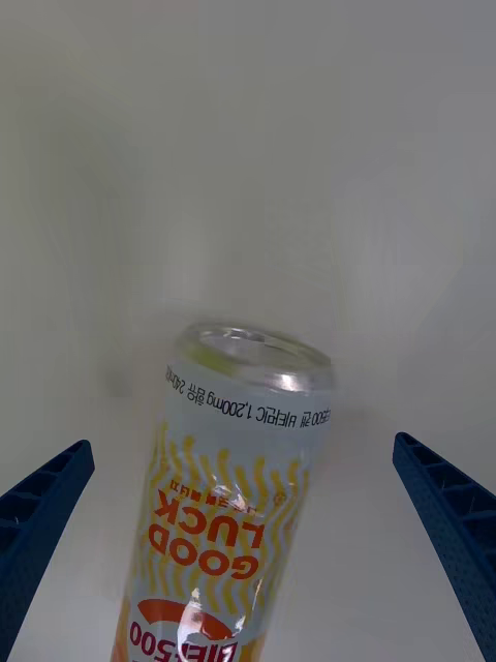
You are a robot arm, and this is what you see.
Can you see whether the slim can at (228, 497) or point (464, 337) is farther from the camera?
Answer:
point (464, 337)
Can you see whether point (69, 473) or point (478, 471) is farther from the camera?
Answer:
point (478, 471)
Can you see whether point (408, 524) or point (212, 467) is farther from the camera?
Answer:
point (408, 524)
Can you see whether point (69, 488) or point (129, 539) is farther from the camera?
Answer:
point (129, 539)
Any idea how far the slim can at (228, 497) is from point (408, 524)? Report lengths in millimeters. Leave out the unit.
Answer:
96
